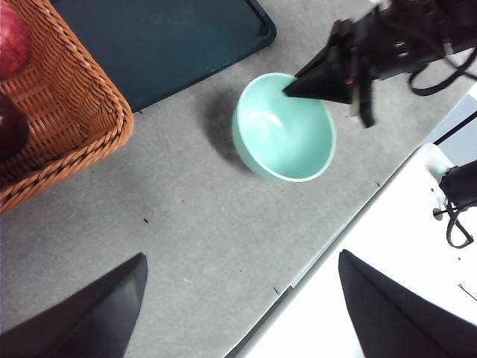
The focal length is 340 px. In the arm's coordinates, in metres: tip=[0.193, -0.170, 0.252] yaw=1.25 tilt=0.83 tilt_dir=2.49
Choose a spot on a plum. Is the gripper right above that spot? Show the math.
Plum: at (11, 129)
Where the gripper would land: (165, 303)
Gap right in the image: about -0.140 m
Gap up in the image: about 0.122 m
Image right, in the arm's axes = (cos(yaw), sin(yaw)) = (cos(1.25), sin(1.25)) = (0.315, 0.949)
Image up, in the arm's axes = (-sin(yaw), cos(yaw)) = (-0.949, 0.315)
Move = gap right * image right + gap up * image up = -0.140 * (0.315, 0.949) + 0.122 * (-0.949, 0.315) = (-0.160, -0.094) m
Target = tip + move = (0.193, -0.170) + (-0.160, -0.094) = (0.033, -0.264) m
Distance to move = sqrt((-0.160)^2 + (-0.094)^2) = 0.186 m
Lined up (within 0.02 m)? 0.186 >= 0.02, so no
